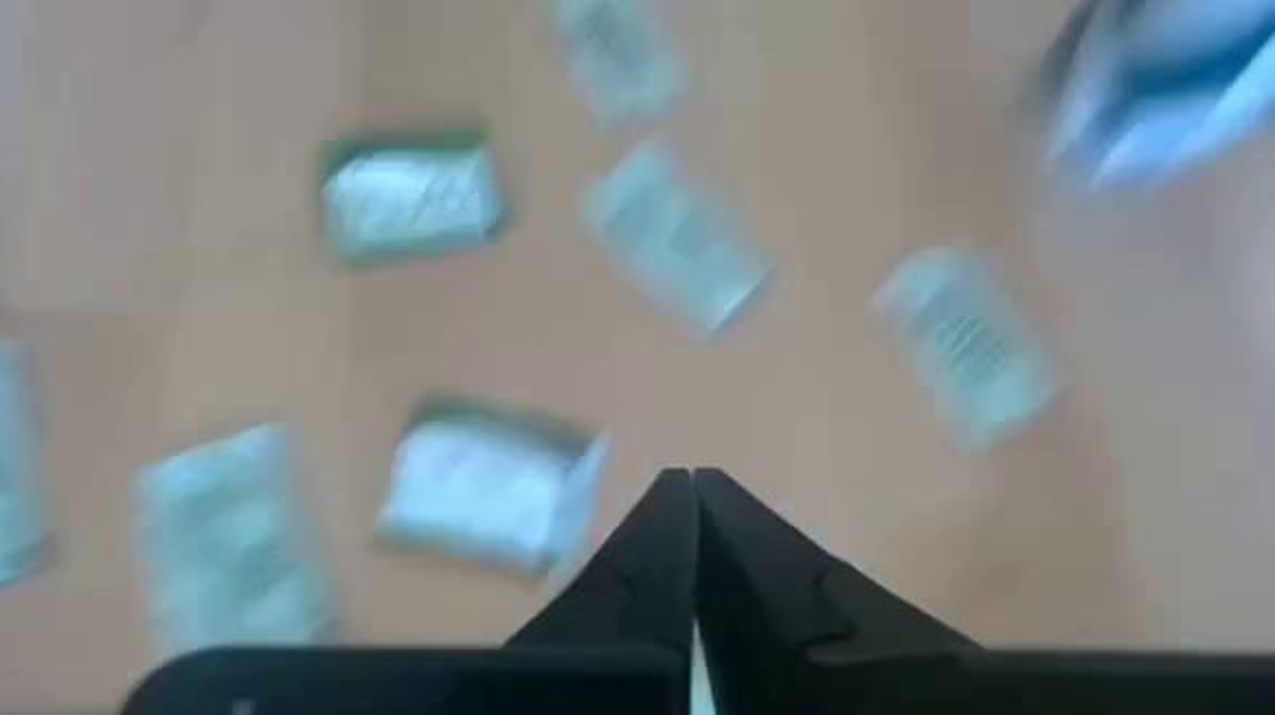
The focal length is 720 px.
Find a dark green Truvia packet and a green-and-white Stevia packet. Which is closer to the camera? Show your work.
Dark green Truvia packet: pixel (411, 194), depth ≈ 21.5 cm
Green-and-white Stevia packet: pixel (494, 479), depth ≈ 19.2 cm
Depths: 19.2 < 21.5
Closer to the camera: green-and-white Stevia packet
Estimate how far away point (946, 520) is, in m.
0.211
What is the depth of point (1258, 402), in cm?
24.4
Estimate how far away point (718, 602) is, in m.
0.083
